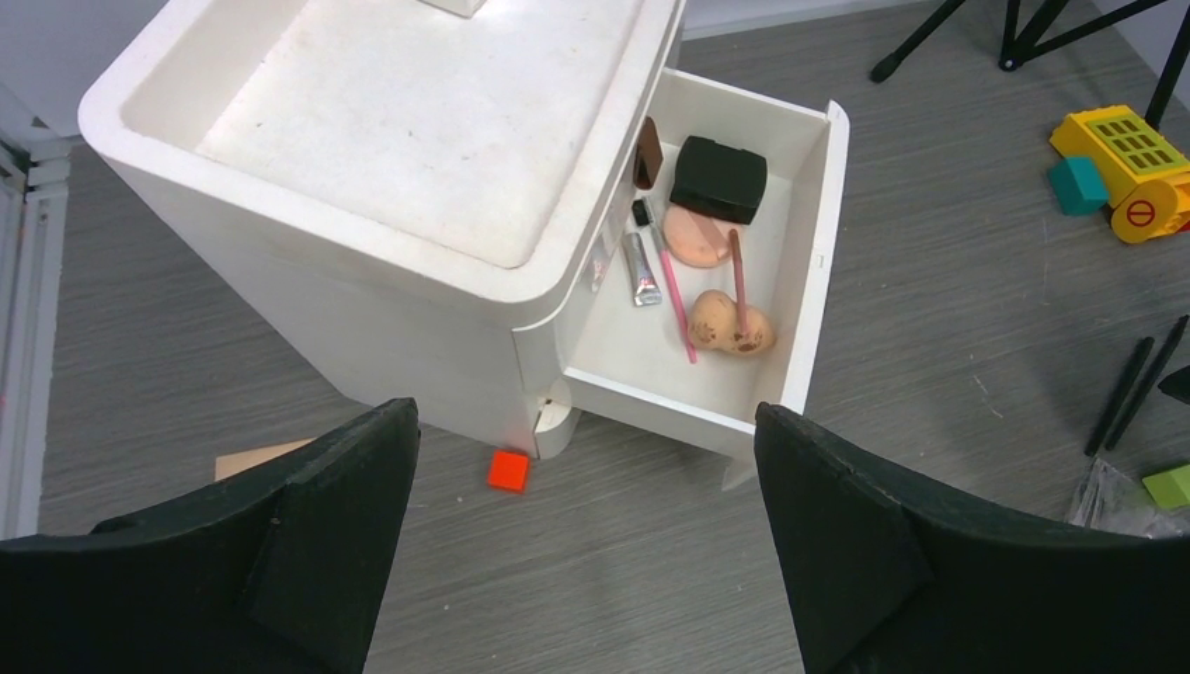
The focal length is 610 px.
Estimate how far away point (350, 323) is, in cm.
30.8
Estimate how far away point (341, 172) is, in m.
0.272
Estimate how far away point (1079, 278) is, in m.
0.544
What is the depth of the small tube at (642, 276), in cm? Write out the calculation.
True span ≈ 5.4 cm
Edges: (635, 232), (648, 305)
Span in the image = sqrt((648 - 635)^2 + (305 - 232)^2) = 74 px
Distance from the camera = focal length * true span / span in the image = 610 * 5.4 / 74 = 44.5 cm
